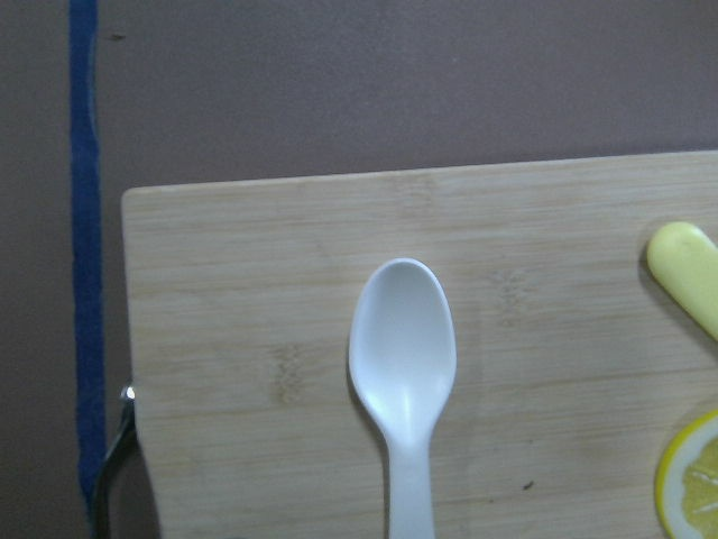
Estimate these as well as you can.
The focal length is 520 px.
| measured depth of the spot at x=479, y=154 (cm) | 18.4 |
| the spot at x=379, y=377 distance from viewpoint (cm) | 16.0 |
| distance between the spot at x=379, y=377 and the spot at x=359, y=85 (cm) | 10.0 |
| camera depth of the spot at x=494, y=44 (cm) | 18.5 |
| the spot at x=241, y=144 depth from viewpoint (cm) | 17.9 |
| measured distance the spot at x=479, y=154 to the spot at x=494, y=44 (cm) | 4.0 |
| the spot at x=554, y=106 z distance from camera (cm) | 18.6 |
